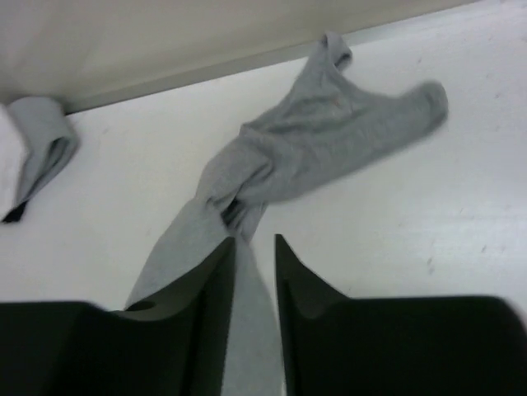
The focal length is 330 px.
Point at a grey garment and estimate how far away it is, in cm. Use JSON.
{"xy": [52, 140], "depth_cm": 50.4}
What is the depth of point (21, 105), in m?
0.559
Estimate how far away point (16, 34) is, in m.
0.412
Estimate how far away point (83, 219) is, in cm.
50.1
